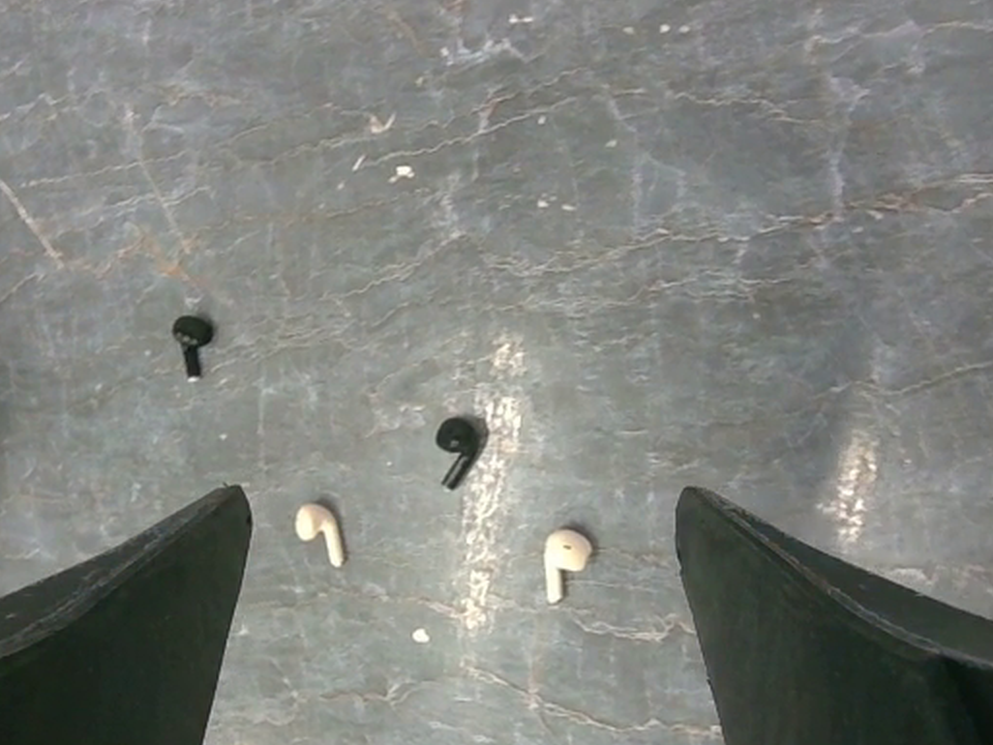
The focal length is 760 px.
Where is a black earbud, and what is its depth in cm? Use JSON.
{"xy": [459, 436], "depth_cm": 31.3}
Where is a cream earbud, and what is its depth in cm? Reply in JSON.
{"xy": [312, 523], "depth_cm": 34.3}
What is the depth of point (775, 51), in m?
0.27
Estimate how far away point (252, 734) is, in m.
0.38
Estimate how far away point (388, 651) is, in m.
0.34
